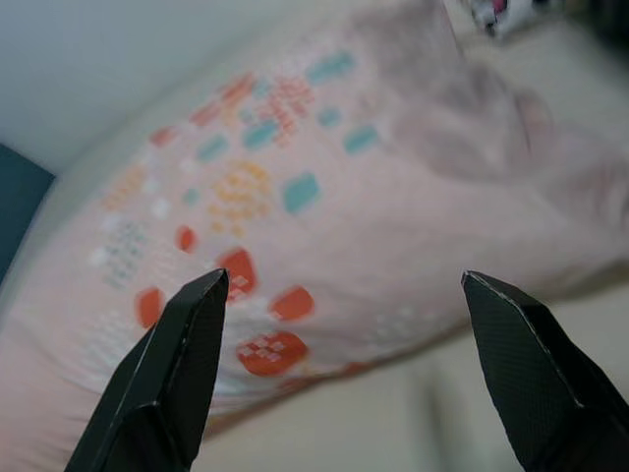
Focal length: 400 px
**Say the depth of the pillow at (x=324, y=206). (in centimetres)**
approx. 26.3 cm

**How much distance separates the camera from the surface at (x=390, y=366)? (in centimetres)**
approx. 30.5 cm

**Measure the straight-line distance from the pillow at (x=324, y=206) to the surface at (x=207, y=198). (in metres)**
approx. 0.100 m

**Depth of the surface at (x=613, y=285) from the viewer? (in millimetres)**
approx. 246 mm

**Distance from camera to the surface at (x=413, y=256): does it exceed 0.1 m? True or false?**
true

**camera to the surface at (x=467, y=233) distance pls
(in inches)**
approx. 9.3 in

